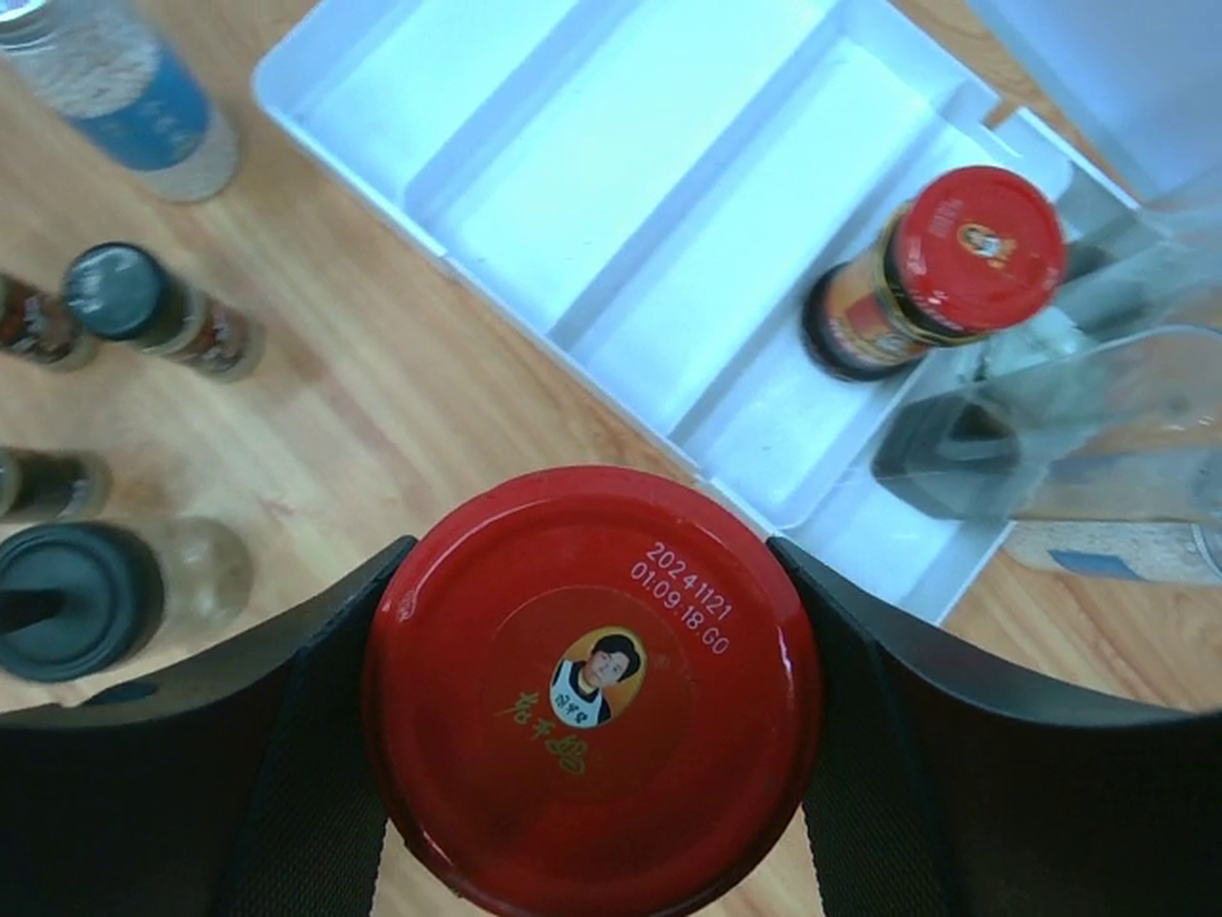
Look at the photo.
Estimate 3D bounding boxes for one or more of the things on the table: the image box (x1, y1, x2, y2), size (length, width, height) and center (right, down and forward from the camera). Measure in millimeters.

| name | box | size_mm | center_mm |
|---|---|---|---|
| spice bottle | [802, 166, 1065, 380] | [63, 61, 140] | [138, -76, 353] |
| spice bottle | [63, 243, 263, 382] | [41, 37, 106] | [-201, -63, 343] |

